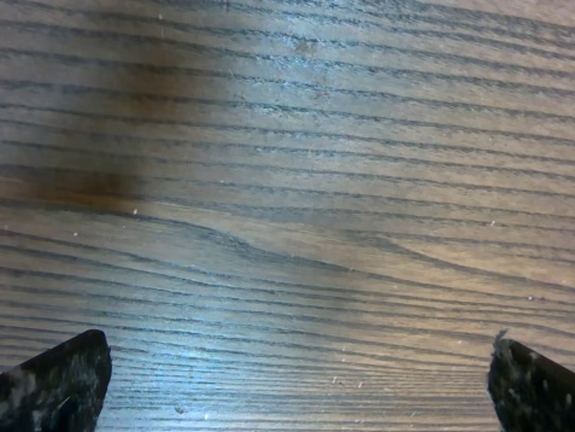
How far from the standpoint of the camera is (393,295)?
0.158 meters

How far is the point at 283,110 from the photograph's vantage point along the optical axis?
0.128m

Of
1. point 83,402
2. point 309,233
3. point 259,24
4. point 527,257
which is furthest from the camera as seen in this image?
point 527,257

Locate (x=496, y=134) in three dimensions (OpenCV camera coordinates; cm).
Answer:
(8.0, -3.1, 14.6)

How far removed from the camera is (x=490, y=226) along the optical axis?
0.157 meters

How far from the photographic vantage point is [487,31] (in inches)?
5.26

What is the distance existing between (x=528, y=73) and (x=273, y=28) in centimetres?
9.7

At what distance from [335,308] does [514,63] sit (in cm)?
11.3

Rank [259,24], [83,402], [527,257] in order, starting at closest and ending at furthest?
[83,402] → [259,24] → [527,257]

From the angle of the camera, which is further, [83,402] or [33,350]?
[33,350]

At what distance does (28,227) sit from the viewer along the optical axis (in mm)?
124

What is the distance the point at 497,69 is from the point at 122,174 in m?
0.135

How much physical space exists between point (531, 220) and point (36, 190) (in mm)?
184

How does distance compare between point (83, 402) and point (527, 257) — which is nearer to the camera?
point (83, 402)

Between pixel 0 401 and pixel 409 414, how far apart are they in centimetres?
16.6

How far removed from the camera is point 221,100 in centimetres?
12.4

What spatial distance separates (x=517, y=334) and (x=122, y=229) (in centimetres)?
17.7

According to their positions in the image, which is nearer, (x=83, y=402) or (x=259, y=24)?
(x=83, y=402)

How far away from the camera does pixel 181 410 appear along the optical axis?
15.4 centimetres

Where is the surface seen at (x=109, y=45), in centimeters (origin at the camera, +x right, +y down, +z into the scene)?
(-5.1, -4.9, 11.4)

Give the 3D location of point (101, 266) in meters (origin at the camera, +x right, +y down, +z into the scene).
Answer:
(-0.061, 0.017, 0.132)

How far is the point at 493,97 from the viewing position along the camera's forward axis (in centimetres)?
14.1

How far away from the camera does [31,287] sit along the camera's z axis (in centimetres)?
12.9
